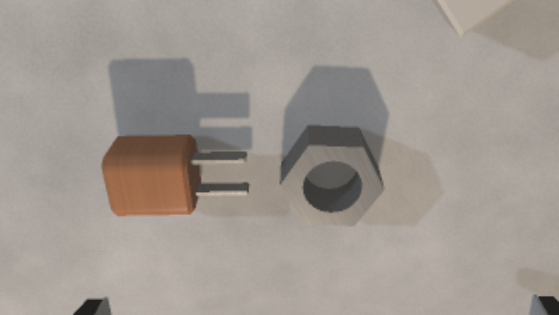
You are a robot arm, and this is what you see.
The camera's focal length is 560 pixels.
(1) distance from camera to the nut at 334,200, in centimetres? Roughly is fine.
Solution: 21
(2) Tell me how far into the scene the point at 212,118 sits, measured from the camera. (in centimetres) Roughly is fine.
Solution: 20
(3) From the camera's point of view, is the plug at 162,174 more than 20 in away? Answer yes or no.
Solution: no
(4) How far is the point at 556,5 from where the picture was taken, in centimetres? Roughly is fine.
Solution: 18
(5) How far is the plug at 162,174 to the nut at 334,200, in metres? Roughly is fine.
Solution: 0.06
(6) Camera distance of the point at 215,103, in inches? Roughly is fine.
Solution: 8
